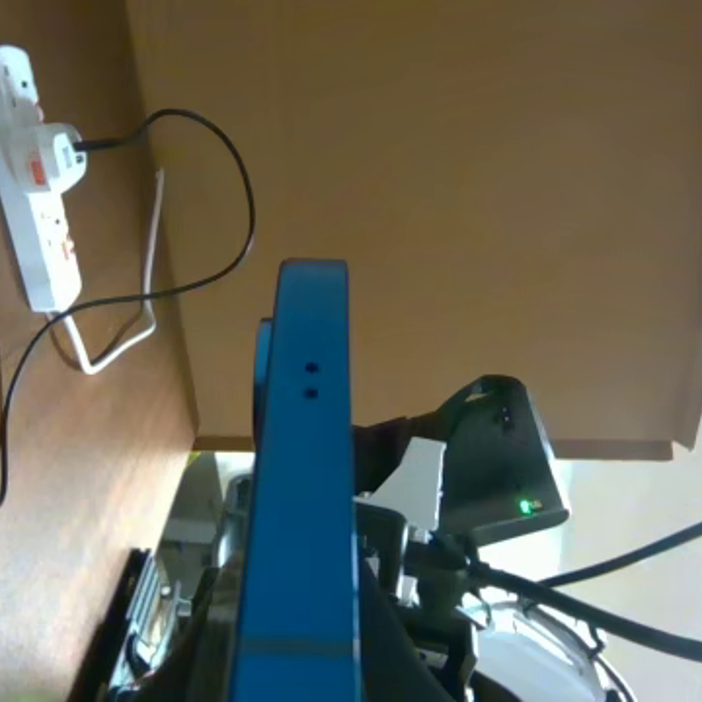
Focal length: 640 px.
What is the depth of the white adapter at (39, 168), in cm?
50.1
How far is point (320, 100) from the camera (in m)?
0.82
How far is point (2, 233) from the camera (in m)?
0.50
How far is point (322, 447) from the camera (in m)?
0.09
